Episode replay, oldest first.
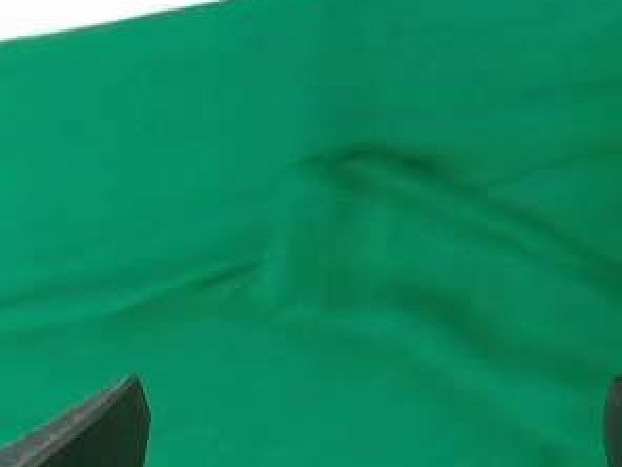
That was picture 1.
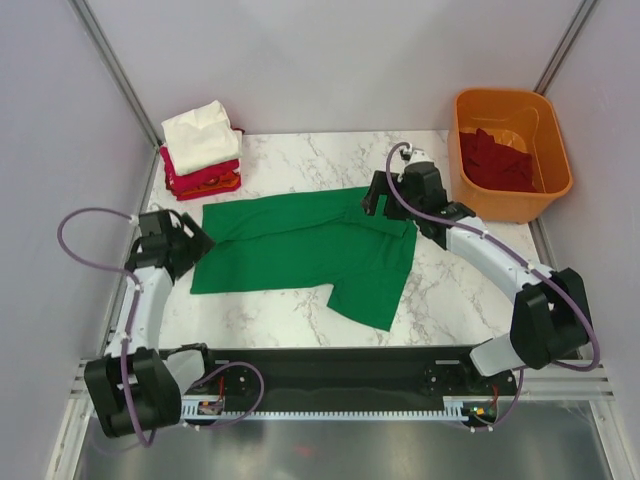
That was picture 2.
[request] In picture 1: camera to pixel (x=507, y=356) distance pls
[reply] Approx. 27.2 cm
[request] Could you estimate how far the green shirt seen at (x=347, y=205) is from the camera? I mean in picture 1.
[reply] Approx. 30.2 cm
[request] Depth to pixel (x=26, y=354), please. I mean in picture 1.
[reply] Approx. 36.4 cm
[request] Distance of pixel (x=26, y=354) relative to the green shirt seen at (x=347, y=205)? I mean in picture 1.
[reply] Approx. 16.2 cm
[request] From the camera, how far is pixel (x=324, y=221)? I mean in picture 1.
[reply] Approx. 30.5 cm
